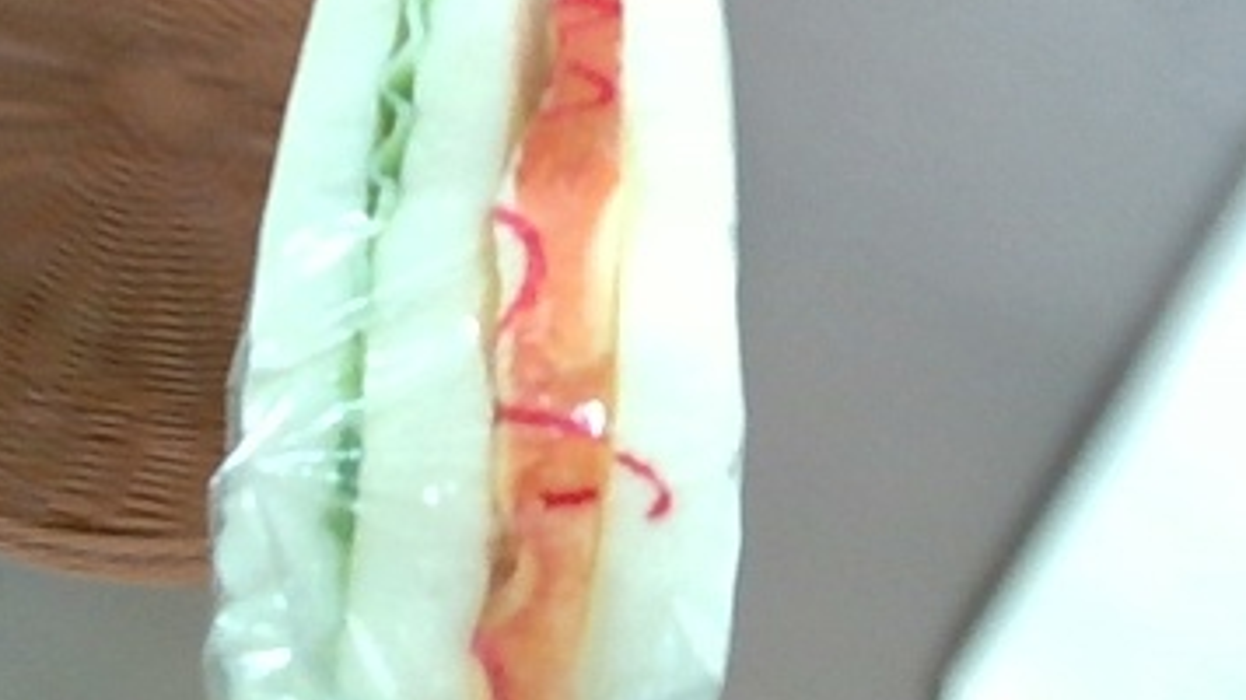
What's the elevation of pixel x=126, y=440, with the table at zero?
19 mm
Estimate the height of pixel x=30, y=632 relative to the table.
0 mm
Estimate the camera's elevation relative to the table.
436 mm
